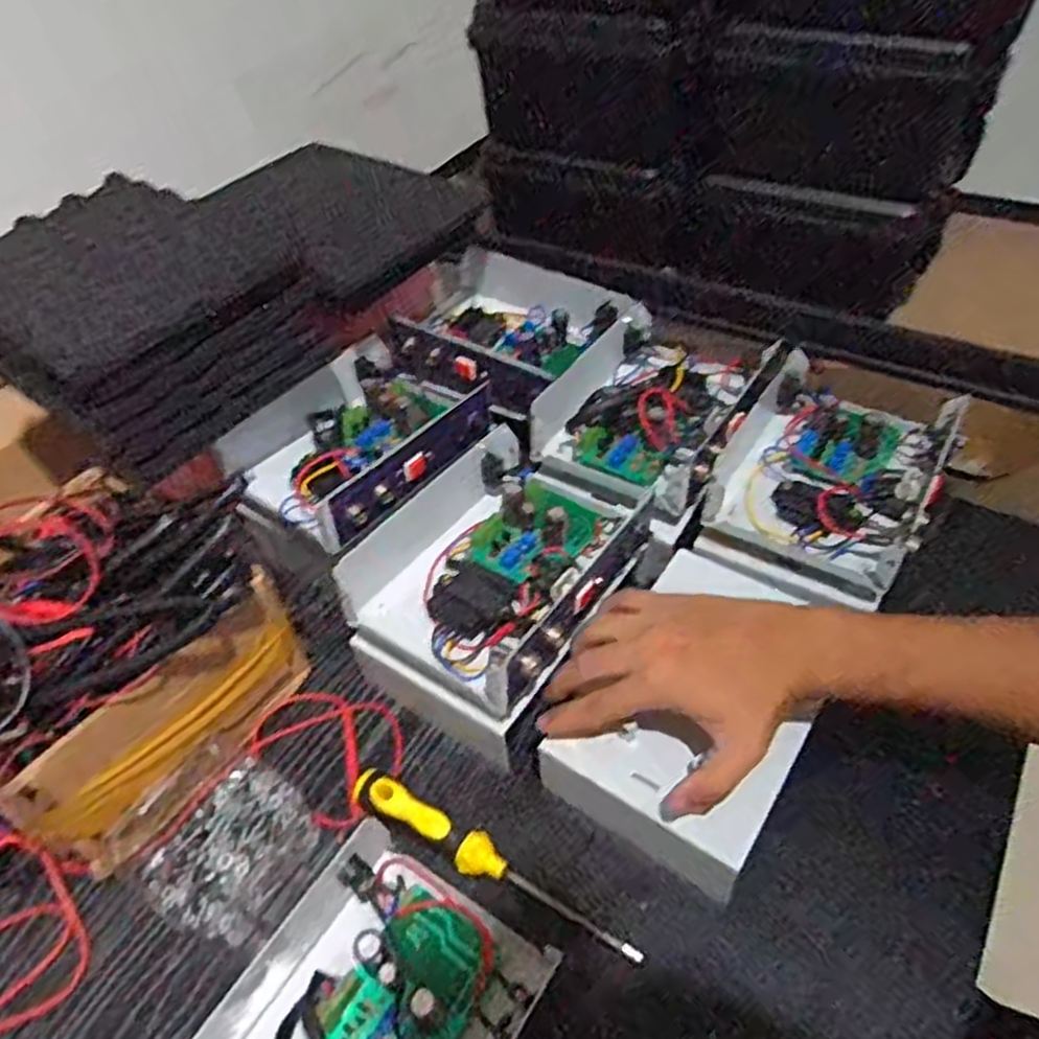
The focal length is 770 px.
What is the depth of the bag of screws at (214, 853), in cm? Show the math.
Edge pixels: (169, 925), (303, 796)
Real size across the line of sight ~ 12.4 cm
Apparent size = sqrt((303 - 169)**2 + (925 - 796)**2) = 186 px
Depth = focal length * real size / apparent size = 770 * 12.4 / 186 = 51.3 cm
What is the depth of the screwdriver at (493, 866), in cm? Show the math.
Edge pixels: (357, 777), (641, 964)
Real size across the line of sight ~ 22.1 cm
Apparent size = sqrt((641 - 357)**2 + (964 - 777)**2) = 340 px
Depth = focal length * real size / apparent size = 770 * 22.1 / 340 = 50.0 cm
